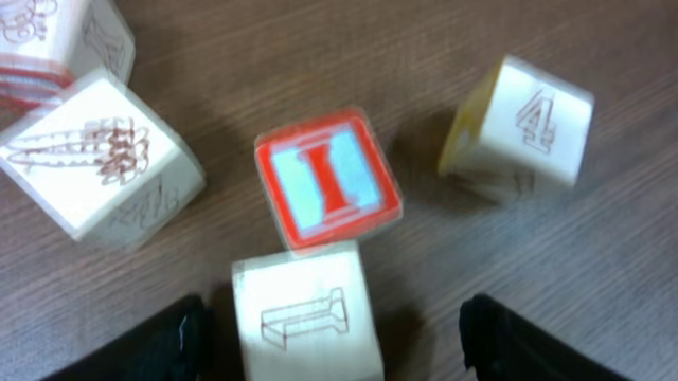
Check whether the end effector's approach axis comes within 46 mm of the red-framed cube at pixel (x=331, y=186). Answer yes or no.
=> Yes
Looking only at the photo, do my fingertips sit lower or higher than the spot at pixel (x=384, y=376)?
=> Higher
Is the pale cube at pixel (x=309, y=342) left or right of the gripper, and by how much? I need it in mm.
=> Left 6 mm
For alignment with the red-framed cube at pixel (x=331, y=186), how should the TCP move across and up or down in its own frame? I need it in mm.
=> Left 1 mm, up 34 mm
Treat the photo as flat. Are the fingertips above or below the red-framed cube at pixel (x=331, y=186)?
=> Below
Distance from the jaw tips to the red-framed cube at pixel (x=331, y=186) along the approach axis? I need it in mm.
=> 11 mm
